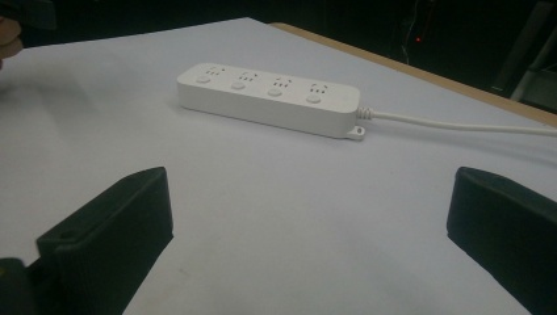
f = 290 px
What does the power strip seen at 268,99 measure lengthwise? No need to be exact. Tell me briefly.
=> Measured end to end, the power strip seen at 268,99 is approximately 19 centimetres.
